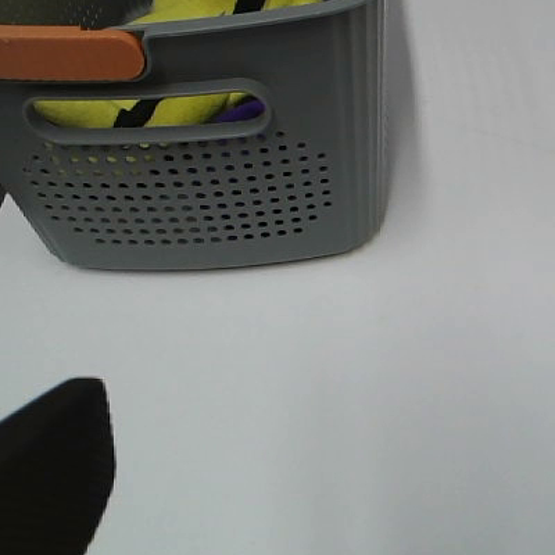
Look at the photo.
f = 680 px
how far the orange handle at pixel <31, 53> from gripper fingers
9.3 inches
